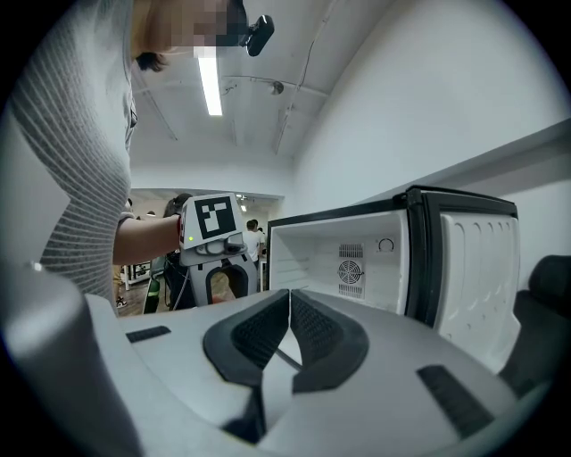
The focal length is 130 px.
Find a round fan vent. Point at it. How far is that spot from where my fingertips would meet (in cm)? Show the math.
Where the fingertips would meet: pixel (279, 288), depth ≈ 10.7 cm
Round fan vent: pixel (350, 272), depth ≈ 42.6 cm
Ahead = object depth − fingertip depth = 42.6 − 10.7 = 31.9 cm
Right of the fingertips ≈ 22.0 cm
Down from the fingertips ≈ 10.9 cm
Total distance = √(ahead² + right² + down²) = √(31.9² + 22.0² + 10.9²) = 40.3 cm
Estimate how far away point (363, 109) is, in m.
0.824
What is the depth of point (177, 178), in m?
2.118
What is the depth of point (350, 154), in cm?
106.6
